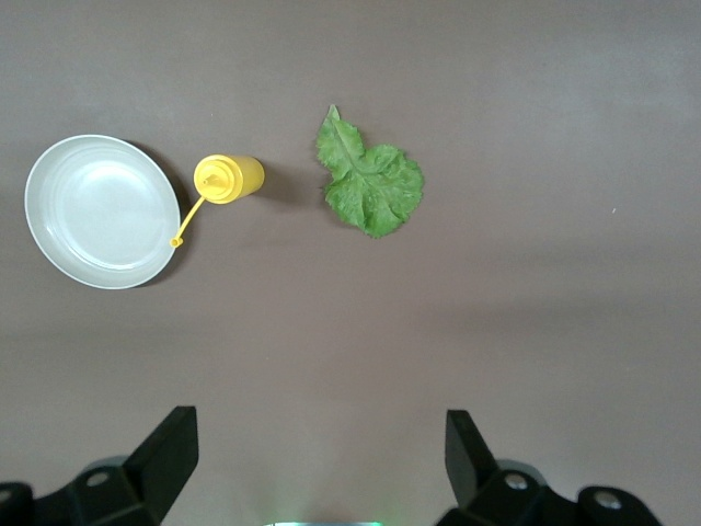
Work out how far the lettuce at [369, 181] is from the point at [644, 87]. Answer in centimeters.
35.8
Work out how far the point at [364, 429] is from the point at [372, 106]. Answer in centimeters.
45.8
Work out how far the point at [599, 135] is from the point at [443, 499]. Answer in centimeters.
57.6
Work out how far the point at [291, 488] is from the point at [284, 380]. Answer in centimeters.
18.8
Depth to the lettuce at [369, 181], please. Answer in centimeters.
53.9
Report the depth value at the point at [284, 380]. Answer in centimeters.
62.0
